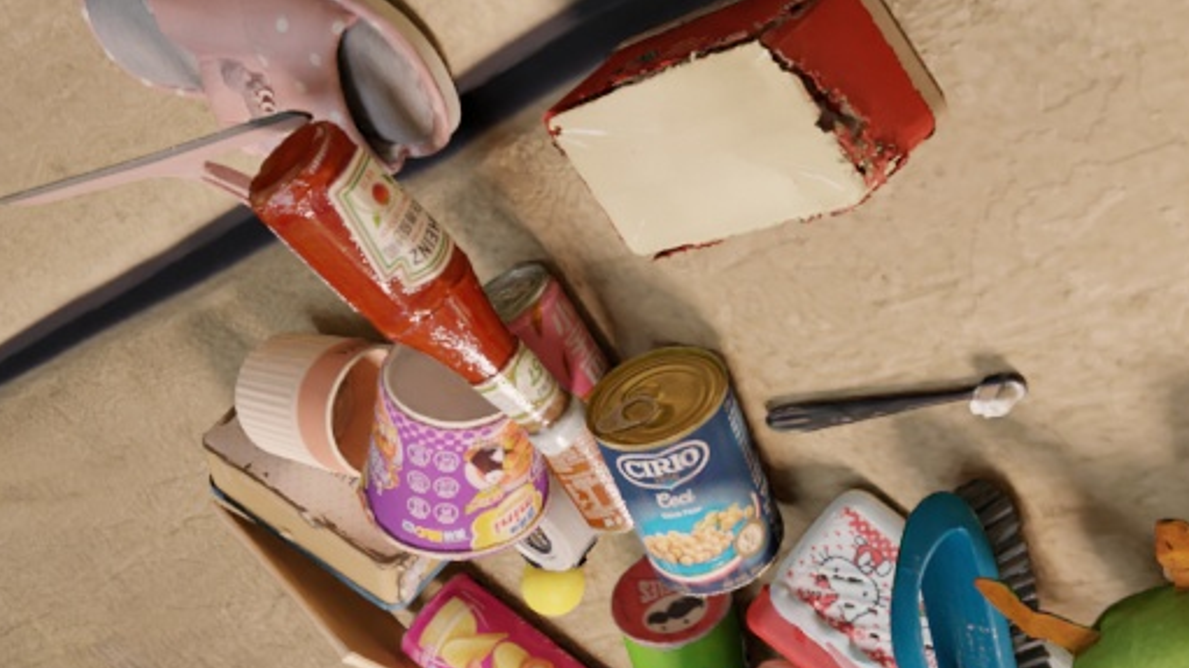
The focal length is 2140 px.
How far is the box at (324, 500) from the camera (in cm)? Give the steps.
Edges: (204, 435), (429, 585)
Actual span parallel to the image plane: about 17.4 cm
Span in the image = sqrt((429 - 204)^2 + (585 - 435)^2) = 270 px
Depth = focal length * actual span / span in the image = 2140 * 17.4 / 270 = 137.9 cm
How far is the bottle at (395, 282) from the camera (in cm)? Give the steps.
Edges: (276, 146), (574, 445)
Actual span parallel to the image plane: about 20.7 cm
Span in the image = sqrt((574 - 276)^2 + (445 - 146)^2) = 422 px
Depth = focal length * actual span / span in the image = 2140 * 20.7 / 422 = 105.0 cm
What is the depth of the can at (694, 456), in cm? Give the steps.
Edges: (640, 355), (743, 587)
Actual span parallel to the image plane: about 13.1 cm
Span in the image = sqrt((743 - 640)^2 + (587 - 355)^2) = 254 px
Depth = focal length * actual span / span in the image = 2140 * 13.1 / 254 = 110.4 cm
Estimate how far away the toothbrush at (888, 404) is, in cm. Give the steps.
Edges: (766, 425), (1029, 390)
Actual span parallel to the image plane: about 12.5 cm
Span in the image = sqrt((1029 - 766)^2 + (425 - 390)^2) = 265 px
Depth = focal length * actual span / span in the image = 2140 * 12.5 / 265 = 100.9 cm
